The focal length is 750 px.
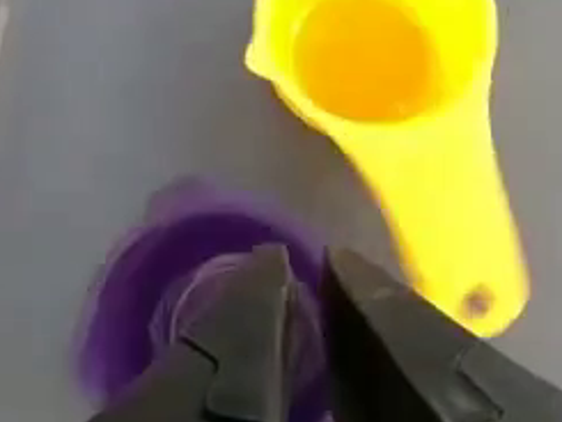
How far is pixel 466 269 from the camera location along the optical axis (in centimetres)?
22.1

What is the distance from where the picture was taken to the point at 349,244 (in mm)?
250

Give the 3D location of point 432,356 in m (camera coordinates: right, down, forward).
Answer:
(0.015, 0.014, 0.074)

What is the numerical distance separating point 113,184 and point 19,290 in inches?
1.81

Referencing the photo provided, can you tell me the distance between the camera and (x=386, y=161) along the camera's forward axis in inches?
8.46

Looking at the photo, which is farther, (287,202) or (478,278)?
(287,202)

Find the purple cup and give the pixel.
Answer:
[184, 290]

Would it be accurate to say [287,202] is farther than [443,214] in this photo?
Yes

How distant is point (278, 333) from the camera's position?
0.08 metres

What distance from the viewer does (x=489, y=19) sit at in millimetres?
222

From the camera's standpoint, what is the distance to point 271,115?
25.6cm

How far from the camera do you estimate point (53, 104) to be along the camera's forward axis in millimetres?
255

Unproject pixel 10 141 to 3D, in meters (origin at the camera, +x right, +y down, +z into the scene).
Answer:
(-0.092, -0.024, 0.252)

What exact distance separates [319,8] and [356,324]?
18.1cm

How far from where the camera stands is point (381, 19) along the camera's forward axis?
25.5 cm

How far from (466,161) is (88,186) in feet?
0.40

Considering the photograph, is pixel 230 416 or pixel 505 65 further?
pixel 505 65

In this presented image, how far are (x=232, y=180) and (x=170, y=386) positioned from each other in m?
0.19
